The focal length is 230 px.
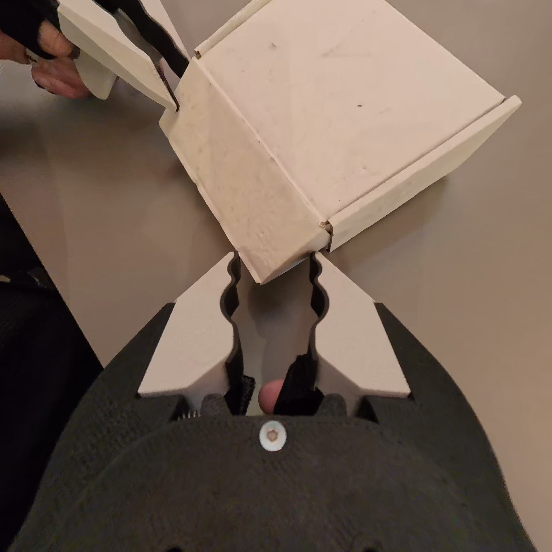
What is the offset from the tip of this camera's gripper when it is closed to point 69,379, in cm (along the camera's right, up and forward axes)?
(-16.3, -9.6, 3.0)

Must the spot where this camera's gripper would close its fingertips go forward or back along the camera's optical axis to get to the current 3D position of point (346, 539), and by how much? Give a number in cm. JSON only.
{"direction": "back", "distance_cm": 11.5}

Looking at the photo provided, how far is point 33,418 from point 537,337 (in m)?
0.331

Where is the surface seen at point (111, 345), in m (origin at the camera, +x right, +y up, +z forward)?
(-0.129, -0.055, 0.183)

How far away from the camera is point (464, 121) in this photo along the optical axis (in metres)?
0.111

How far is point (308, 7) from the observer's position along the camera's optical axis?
140 millimetres

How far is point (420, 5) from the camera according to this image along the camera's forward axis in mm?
192

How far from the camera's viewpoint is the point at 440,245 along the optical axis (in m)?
0.157

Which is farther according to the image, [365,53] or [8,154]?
[8,154]

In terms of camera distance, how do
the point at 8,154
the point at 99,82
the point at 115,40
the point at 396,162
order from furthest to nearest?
1. the point at 8,154
2. the point at 99,82
3. the point at 115,40
4. the point at 396,162

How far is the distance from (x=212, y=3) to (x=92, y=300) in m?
0.305

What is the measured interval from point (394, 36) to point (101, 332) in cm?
27.6

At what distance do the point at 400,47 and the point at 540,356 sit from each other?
0.635 feet

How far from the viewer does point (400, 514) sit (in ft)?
0.130

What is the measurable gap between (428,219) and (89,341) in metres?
0.273

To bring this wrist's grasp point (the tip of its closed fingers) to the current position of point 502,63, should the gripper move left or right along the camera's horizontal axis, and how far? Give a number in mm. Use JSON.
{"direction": "right", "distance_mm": 168}

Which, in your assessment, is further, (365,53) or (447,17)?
(447,17)

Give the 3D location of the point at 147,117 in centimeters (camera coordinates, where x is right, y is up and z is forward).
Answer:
(-12.0, 14.9, 21.7)

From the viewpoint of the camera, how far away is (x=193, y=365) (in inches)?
2.67

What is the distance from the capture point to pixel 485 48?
177 millimetres

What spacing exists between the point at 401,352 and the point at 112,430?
0.264 feet

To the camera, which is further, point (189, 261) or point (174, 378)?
point (189, 261)

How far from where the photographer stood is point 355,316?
0.086 metres

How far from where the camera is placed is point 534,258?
0.147 m

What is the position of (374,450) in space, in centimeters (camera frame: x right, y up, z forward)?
(2.0, -3.6, 4.7)

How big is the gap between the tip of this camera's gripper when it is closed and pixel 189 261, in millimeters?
77

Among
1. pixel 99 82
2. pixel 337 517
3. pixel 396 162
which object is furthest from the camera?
pixel 99 82
